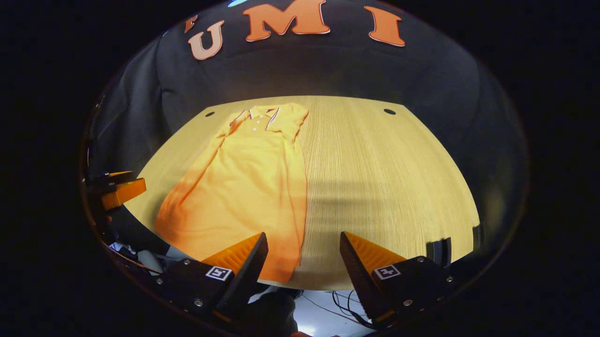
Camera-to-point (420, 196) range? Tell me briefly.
Close to 22.4 centimetres.
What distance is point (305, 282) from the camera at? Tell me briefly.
15.0 centimetres from the camera.
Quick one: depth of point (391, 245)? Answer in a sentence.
It's about 17.3 centimetres away.
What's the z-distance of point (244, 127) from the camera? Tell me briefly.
43.7 centimetres or so.
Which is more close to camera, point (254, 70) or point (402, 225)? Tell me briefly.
point (402, 225)
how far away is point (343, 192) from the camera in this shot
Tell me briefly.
About 25.1 centimetres.
